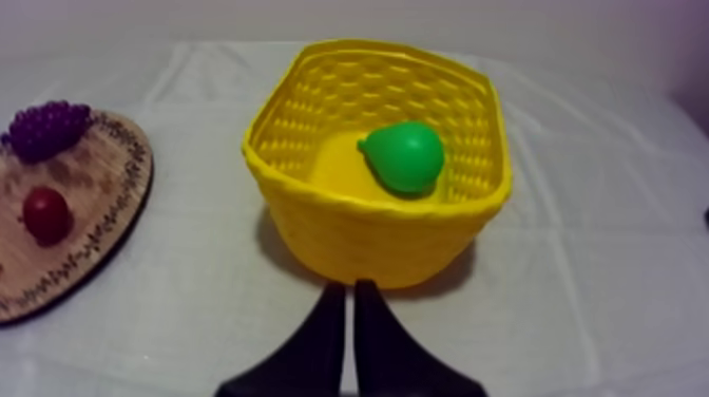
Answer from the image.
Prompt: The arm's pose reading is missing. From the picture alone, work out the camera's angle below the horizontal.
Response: ~46 deg

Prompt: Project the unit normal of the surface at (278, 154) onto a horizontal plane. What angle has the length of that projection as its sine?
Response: ~77 deg

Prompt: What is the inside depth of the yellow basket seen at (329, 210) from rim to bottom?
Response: ~9.9 centimetres

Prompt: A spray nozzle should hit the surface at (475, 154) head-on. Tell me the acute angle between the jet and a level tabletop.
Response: ~12 deg

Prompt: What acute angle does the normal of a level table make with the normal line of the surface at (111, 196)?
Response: ~9 deg

